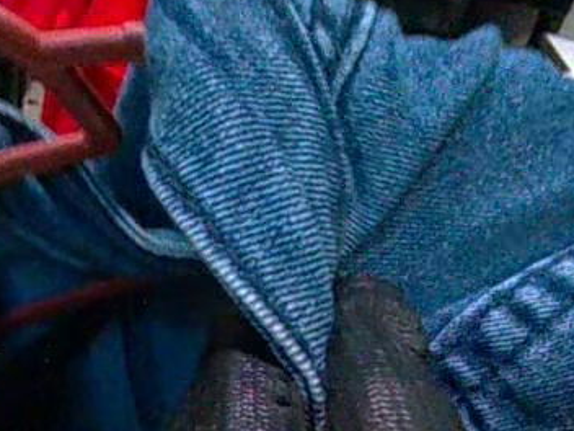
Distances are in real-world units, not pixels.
(1) Compute the norm of the vector from the spot at (364, 25) to the spot at (216, 168).
Solution: 42 mm.
(2) Estimate the distance from the camera to the spot at (511, 337).
Solution: 96 mm.
(3) From where this photo was taken, how far away is the spot at (307, 30)?
Solution: 94 mm.
(4) Depth estimate for the spot at (486, 379), please.
Solution: 96 mm.
